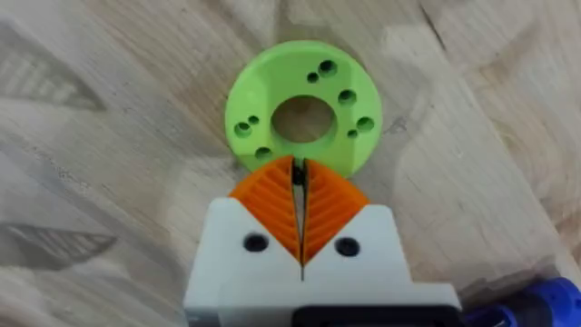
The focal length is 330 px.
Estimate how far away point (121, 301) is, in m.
0.28
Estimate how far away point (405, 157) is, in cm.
21.9
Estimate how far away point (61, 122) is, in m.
0.20
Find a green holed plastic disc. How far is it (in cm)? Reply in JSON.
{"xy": [303, 67], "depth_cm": 17.0}
